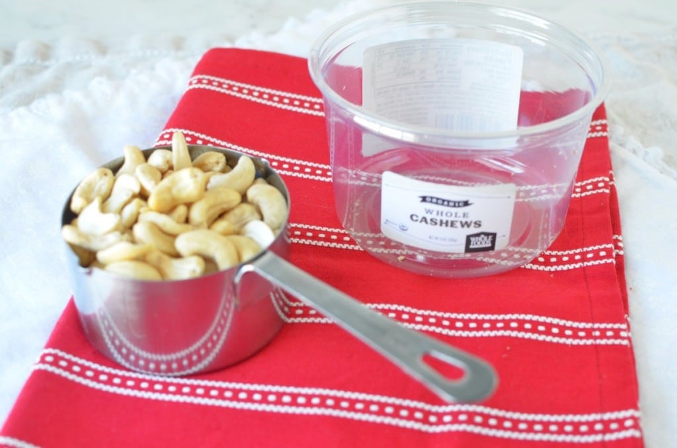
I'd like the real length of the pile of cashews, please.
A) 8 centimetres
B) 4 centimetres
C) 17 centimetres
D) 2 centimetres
A
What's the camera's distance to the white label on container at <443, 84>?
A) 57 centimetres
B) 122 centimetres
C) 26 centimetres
A
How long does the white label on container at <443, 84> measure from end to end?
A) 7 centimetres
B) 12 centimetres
A
